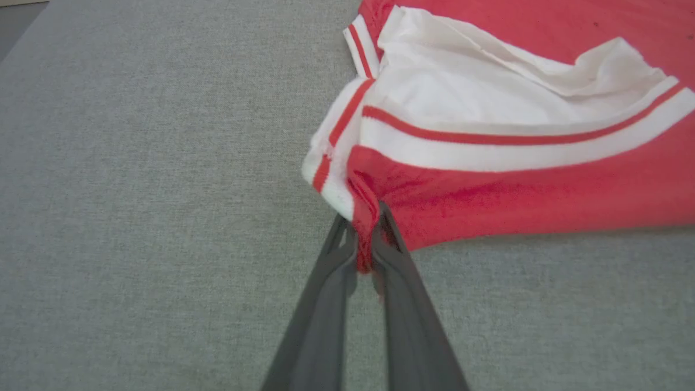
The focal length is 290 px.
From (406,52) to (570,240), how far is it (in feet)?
0.427

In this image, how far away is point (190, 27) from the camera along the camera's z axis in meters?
0.206

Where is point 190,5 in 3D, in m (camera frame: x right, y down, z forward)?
(-0.123, -0.149, 0.217)

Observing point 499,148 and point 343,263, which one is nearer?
point 343,263

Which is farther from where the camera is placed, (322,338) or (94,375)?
(94,375)

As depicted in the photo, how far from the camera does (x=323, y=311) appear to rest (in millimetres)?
65

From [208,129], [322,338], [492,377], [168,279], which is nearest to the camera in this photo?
[322,338]

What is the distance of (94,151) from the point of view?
0.575 feet

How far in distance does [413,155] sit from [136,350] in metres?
0.165

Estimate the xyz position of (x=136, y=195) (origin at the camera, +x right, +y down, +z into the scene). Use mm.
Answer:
(-120, 0, 161)

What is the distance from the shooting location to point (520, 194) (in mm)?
135

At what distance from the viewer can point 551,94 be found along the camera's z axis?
14.4 centimetres

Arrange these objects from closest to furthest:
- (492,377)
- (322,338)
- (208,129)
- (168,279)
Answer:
(322,338) < (492,377) < (168,279) < (208,129)

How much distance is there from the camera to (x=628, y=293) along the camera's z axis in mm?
124

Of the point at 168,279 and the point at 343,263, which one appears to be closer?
the point at 343,263

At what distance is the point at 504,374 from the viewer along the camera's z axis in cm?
12.2

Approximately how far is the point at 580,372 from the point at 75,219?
10.65 inches

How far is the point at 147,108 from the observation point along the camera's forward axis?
182mm

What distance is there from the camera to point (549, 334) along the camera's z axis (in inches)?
4.86

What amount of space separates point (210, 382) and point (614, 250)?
20.1 centimetres

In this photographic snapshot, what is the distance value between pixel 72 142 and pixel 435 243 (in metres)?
0.233

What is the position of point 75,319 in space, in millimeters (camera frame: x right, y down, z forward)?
(-141, 64, 144)

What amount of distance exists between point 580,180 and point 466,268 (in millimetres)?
70
